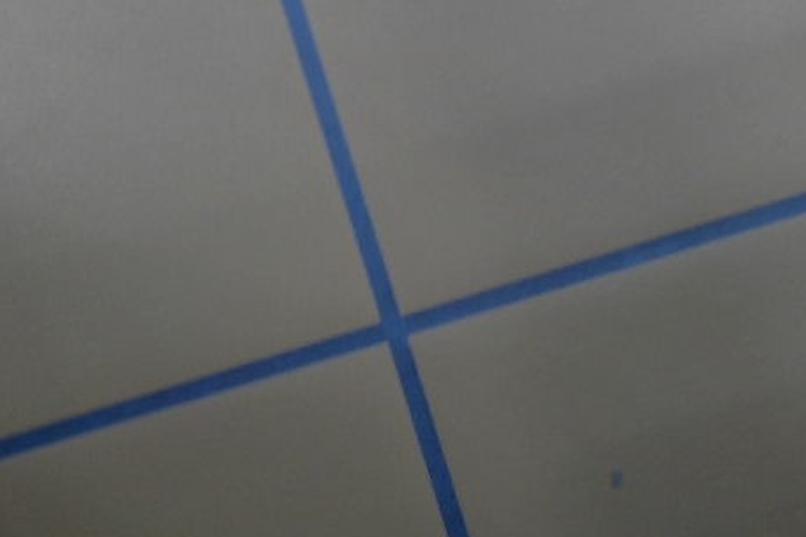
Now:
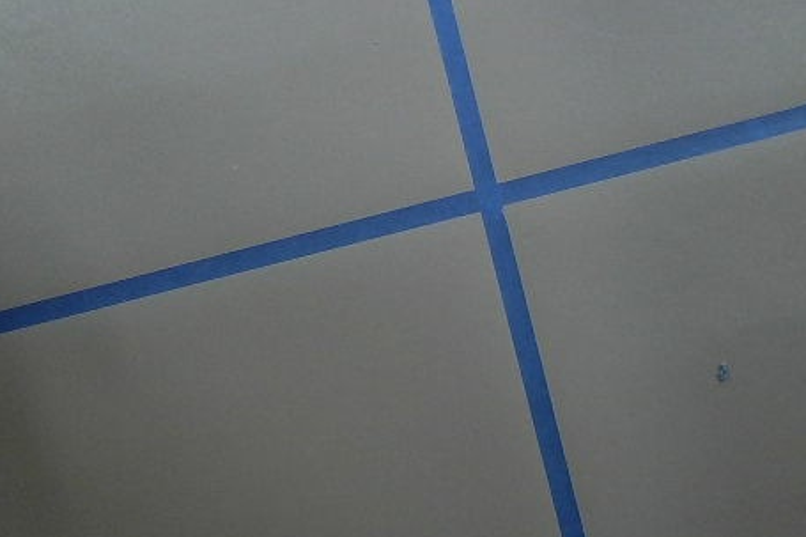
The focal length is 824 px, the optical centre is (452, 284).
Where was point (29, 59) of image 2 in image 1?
out of view
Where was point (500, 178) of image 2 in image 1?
[403, 310]
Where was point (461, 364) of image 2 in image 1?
[377, 484]
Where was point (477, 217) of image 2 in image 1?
[384, 347]
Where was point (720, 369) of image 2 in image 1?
[614, 475]
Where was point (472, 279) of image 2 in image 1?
[382, 404]
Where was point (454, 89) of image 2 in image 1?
[358, 232]
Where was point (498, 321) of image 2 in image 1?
[409, 442]
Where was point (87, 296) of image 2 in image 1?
[25, 440]
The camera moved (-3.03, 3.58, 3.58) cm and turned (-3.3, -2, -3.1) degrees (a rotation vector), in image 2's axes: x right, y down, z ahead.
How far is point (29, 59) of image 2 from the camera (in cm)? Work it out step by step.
Match in image 1: out of view, so can't triangulate
Estimated depth ≈ 36.9 cm
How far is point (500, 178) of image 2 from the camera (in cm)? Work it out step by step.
Match in image 1: (403, 310)
Lens distortion: small
Without the rotation = (403, 310) rotated by (3.3, 2, 3.1) degrees = (432, 261)
Parallax in y = 261 - 178 = 83 px
Pixels from centre = 261 - 284 = -23 px
Depth = (focal length × move down - pixels from centre × move ahead) / parallax = (824 × 3.58 - (-23) × 3.58) / 83 = (2949.92 - (-82.34)) / 83 = 3032.26 / 83 = 36.5 cm
